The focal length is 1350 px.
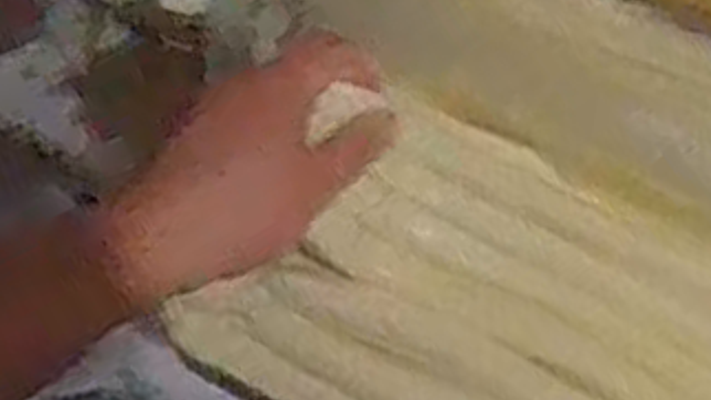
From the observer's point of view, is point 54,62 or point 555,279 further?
point 54,62

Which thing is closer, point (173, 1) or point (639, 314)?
point (639, 314)

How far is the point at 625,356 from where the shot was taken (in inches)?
24.81

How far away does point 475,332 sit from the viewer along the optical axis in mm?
637

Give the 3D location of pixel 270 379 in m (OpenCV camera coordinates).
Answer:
(-0.042, 0.089, 0.687)

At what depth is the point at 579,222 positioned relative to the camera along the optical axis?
65.1cm

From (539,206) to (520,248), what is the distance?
24mm

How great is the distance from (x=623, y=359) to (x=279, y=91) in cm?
20.3

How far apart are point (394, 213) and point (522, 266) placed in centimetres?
6.6

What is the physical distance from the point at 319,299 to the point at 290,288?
17 millimetres

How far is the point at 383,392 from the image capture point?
659 millimetres

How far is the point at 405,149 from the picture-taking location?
65.5cm

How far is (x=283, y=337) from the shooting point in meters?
0.68

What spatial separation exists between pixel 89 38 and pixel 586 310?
388mm

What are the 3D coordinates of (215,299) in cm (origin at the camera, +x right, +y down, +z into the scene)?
(-6.8, 4.9, 68.1)

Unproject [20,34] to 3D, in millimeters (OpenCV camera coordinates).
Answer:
(-215, -107, 891)

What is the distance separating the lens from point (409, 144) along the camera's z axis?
65.7 centimetres

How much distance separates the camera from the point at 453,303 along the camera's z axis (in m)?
0.64

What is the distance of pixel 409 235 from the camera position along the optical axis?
636 millimetres

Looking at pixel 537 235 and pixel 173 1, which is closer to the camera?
pixel 537 235

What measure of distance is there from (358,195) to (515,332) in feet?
0.32
